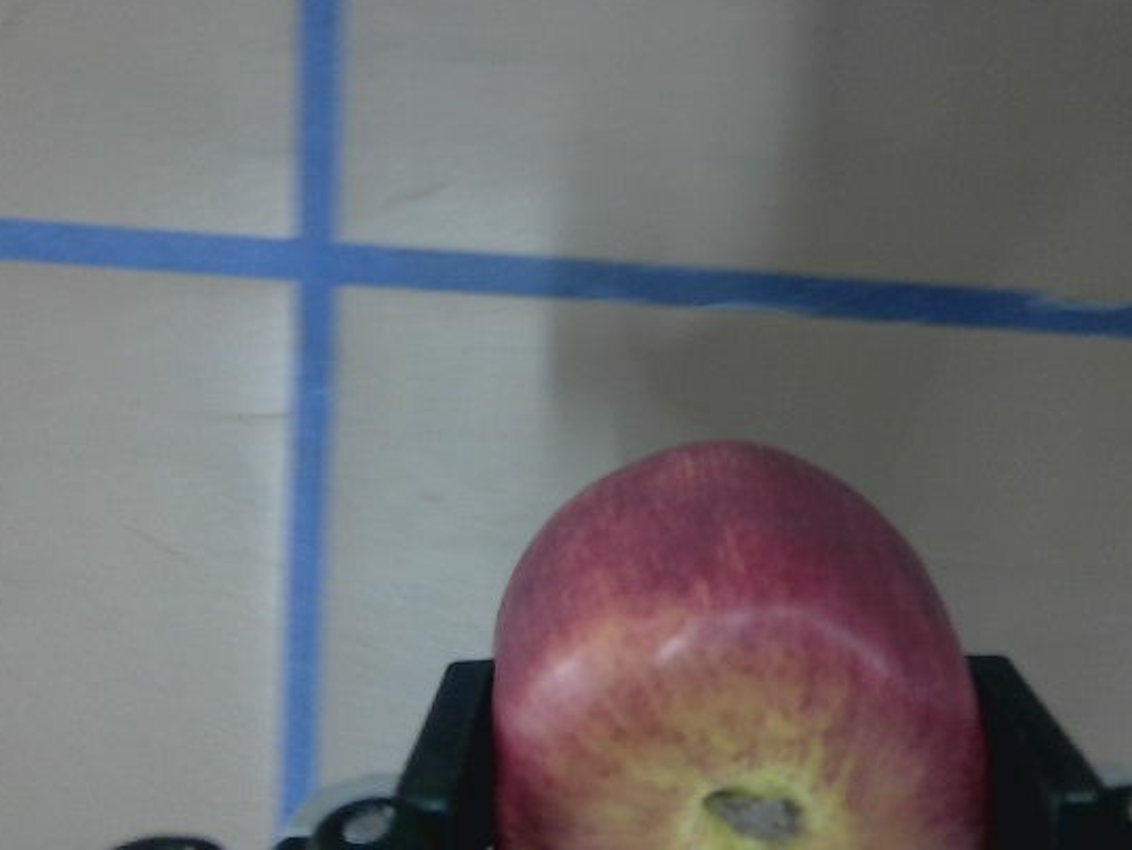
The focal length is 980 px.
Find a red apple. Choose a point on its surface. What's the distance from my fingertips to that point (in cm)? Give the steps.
Where the fingertips would meet: pixel (724, 698), depth ~ 16.0 cm
Red apple: pixel (730, 659), depth ~ 13.4 cm
Ahead = object depth - fingertip depth = 13.4 - 16.0 = -2.6 cm
Right of the fingertips ~ -0.1 cm
Down from the fingertips ~ -1.5 cm
Distance = sqrt(ahead**2 + right**2 + down**2) = sqrt((-2.6)**2 + (-0.1)**2 + (-1.5)**2) = 3.0 cm
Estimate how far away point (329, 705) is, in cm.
29.3
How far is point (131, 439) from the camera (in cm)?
27.0
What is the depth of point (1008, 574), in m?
0.295
